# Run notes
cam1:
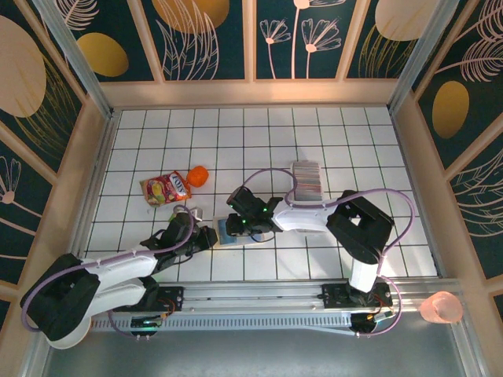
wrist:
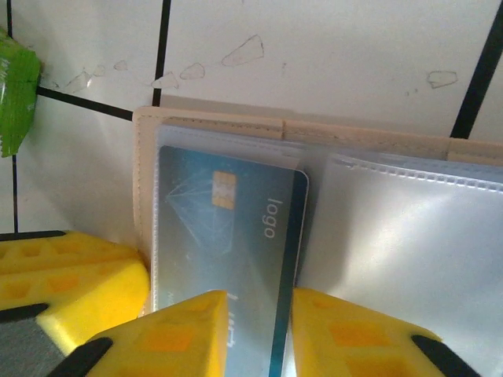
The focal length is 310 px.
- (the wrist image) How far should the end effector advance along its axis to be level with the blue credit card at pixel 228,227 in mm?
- 17 mm
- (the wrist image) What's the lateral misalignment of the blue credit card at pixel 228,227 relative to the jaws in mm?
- left by 10 mm
